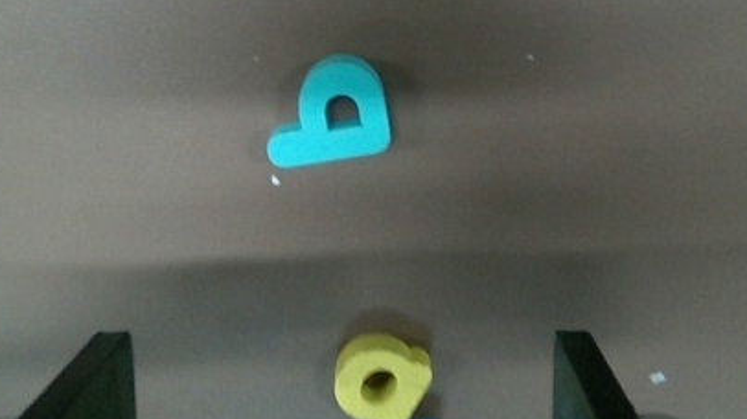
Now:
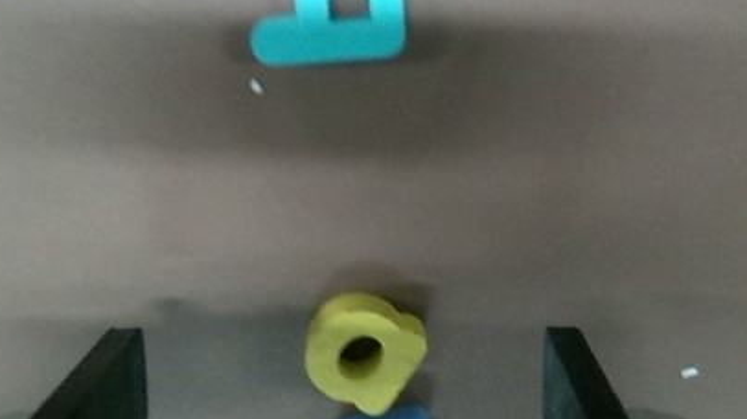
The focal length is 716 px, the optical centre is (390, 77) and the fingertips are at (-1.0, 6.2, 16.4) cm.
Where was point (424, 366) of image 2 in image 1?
[431, 388]
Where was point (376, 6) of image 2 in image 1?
[365, 116]
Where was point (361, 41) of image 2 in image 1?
[355, 143]
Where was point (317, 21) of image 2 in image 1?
[318, 132]
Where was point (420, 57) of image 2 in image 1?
[405, 148]
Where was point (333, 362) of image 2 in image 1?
[357, 392]
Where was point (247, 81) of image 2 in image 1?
[268, 176]
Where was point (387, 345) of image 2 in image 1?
[400, 376]
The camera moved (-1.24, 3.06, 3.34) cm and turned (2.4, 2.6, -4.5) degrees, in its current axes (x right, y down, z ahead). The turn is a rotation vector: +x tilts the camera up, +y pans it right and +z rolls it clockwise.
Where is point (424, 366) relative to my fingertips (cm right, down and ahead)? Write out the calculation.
Match in image 1: (431, 388)
Lens distortion: small
With the camera's turn undone = (431, 388) rotated by (-2.4, -2.6, 4.5) degrees = (373, 425)
Shift in y = 425 - 366 = 59 px
Pixels from centre = 425 - 77 = 348 px
Depth = (focal length * move down - pixels from centre * move ahead) / shift = (716 * 3.06 - 348 * 3.34) / 59 = (2190.96 - 1162.32) / 59 = 1028.64 / 59 = 17.4 cm
Right of the camera = (x - centre x) * depth / focal length = (424 - 390) * 17.4 / 716 = 0.8 cm
Down from the camera = (y - centre y) * depth / focal length = (366 - 77) * 17.4 / 716 = 7.0 cm
From the fingertips = (right, down, depth) - fingertips = (0.8, 7.0, 17.4) - (-1.0, 6.2, 16.4) = (1.8, 0.8, 1.0) cm
Between the fingers? maybe
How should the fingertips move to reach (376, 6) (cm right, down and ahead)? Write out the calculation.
Match in image 1: (365, 116)
Lens distortion: small
With the camera's turn undone = (365, 116) rotated by (-2.4, -2.6, 4.5) degrees = (328, 143)
Shift in y = 143 - 6 = 137 px
Pixels from centre = 143 - 77 = 66 px
Depth = (focal length * move down - pixels from centre * move ahead) / shift = (716 * 3.06 - 66 * 3.34) / 137 = (2190.96 - 220.44) / 137 = 1970.52 / 137 = 14.4 cm
Right of the camera = (x - centre x) * depth / focal length = (376 - 390) * 14.4 / 716 = -0.3 cm
Down from the camera = (y - centre y) * depth / focal length = (6 - 77) * 14.4 / 716 = -1.4 cm
From the fingertips = (right, down, depth) - fingertips = (-0.3, -1.4, 14.4) - (-1.0, 6.2, 16.4) = (0.7, -7.6, -2.0) cm
Between the fingers? no
